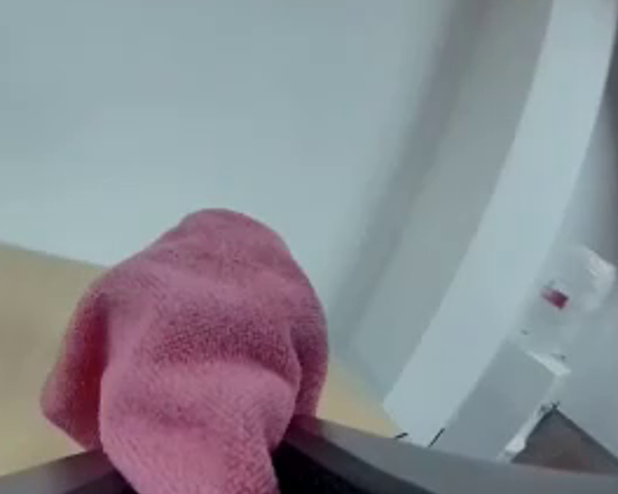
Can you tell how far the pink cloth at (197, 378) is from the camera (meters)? ~0.071 m
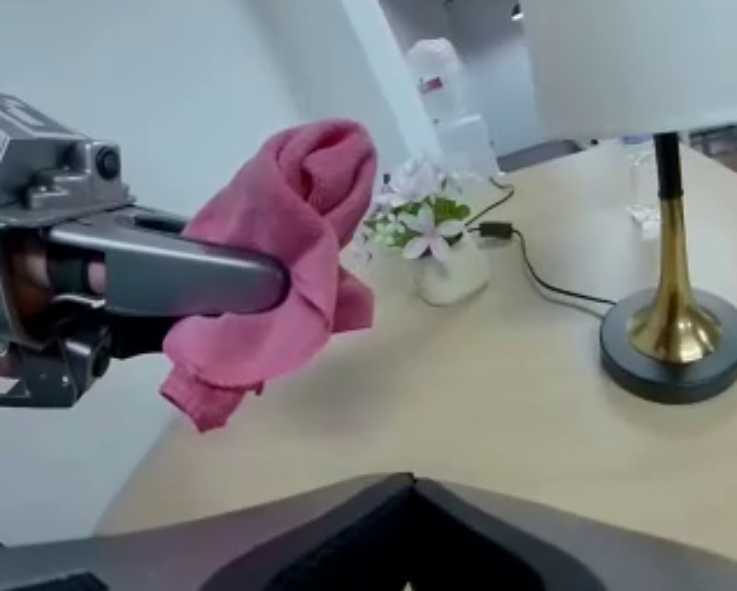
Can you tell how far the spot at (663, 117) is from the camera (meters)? ~0.111 m
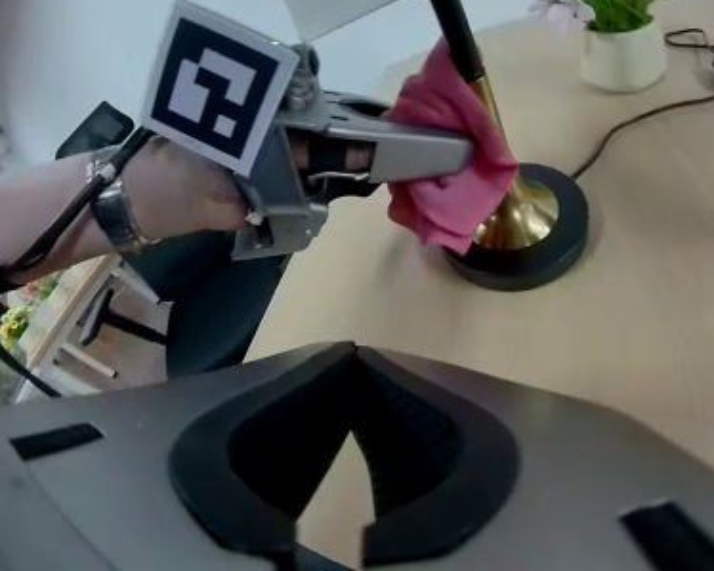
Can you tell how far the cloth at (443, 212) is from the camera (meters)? ~0.177 m
